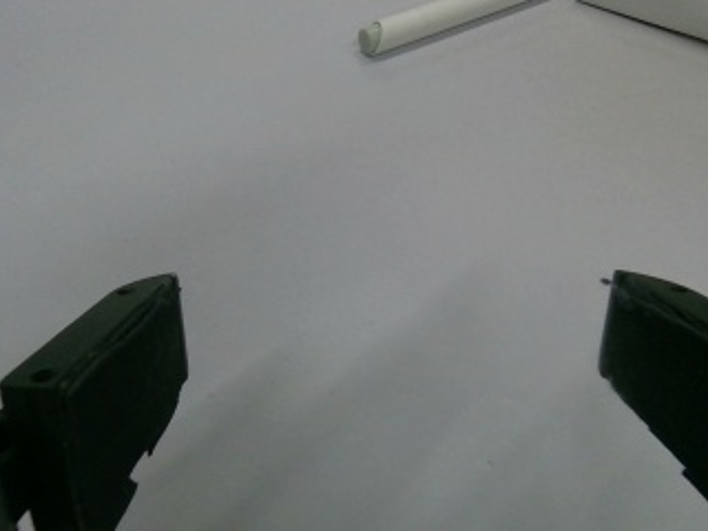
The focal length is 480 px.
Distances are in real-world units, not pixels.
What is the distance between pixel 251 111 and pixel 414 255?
0.086 m

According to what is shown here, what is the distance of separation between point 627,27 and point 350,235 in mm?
189

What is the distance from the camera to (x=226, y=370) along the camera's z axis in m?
0.128

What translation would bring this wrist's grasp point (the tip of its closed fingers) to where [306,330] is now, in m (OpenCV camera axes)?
(-0.021, 0.011, 0.022)

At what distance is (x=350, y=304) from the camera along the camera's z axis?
0.465 ft

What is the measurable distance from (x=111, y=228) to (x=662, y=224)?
0.184 meters

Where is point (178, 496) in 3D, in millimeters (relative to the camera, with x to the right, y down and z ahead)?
(-41, 54, 111)

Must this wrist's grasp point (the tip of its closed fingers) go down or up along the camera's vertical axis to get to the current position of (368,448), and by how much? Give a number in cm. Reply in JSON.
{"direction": "down", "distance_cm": 3.8}

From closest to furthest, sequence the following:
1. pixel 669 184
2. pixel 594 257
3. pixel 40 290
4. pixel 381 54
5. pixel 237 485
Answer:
pixel 237 485
pixel 40 290
pixel 594 257
pixel 669 184
pixel 381 54

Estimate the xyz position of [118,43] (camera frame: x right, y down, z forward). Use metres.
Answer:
(-0.100, -0.095, 0.201)

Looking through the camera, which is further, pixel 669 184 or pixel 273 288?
pixel 669 184

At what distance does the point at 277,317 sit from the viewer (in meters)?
0.138

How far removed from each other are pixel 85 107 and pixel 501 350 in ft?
0.562

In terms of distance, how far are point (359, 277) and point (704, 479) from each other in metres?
0.094

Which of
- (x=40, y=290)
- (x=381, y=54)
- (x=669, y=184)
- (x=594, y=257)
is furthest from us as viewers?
(x=381, y=54)

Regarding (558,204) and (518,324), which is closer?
(518,324)

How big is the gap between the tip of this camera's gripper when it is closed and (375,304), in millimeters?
29

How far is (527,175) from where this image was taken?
6.91 inches

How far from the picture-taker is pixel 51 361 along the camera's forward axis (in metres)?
0.063

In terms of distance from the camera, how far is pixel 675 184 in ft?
0.586

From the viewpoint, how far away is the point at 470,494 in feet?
0.381

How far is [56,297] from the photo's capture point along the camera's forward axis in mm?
136

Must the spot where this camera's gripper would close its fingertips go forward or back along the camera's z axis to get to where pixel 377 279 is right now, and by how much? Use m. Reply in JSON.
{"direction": "forward", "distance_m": 0.033}

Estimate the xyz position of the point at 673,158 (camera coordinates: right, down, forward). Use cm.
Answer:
(12.3, -4.1, 18.7)

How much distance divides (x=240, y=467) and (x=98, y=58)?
0.174 meters

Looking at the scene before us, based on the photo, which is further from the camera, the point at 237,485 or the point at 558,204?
the point at 558,204

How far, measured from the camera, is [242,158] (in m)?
0.170
